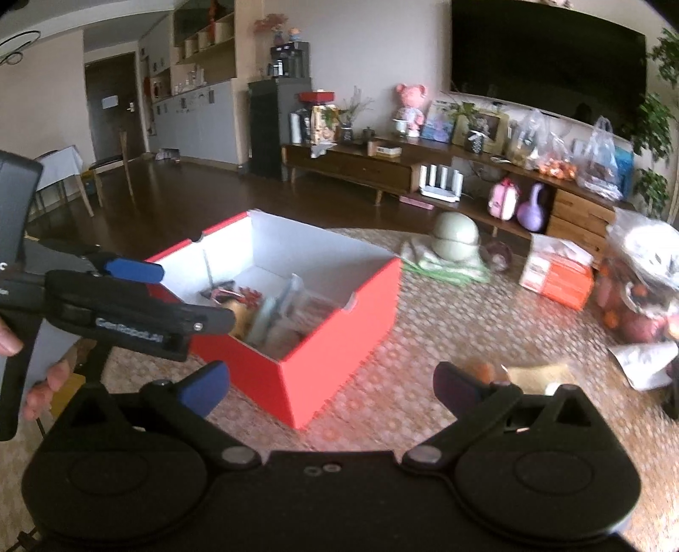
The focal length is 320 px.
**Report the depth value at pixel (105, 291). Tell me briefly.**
The estimated depth of pixel (105, 291) from the camera is 13 cm.

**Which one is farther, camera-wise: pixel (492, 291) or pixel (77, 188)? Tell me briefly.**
Of the pair pixel (492, 291) and pixel (77, 188), the one farther out is pixel (77, 188).

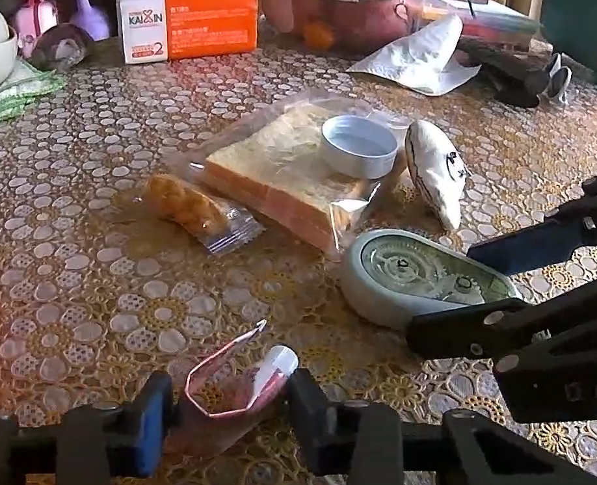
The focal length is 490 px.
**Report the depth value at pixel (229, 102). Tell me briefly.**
The estimated depth of pixel (229, 102) from the camera is 36 cm.

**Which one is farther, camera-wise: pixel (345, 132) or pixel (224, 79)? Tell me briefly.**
Of the pair pixel (345, 132) and pixel (224, 79), the one farther out is pixel (224, 79).

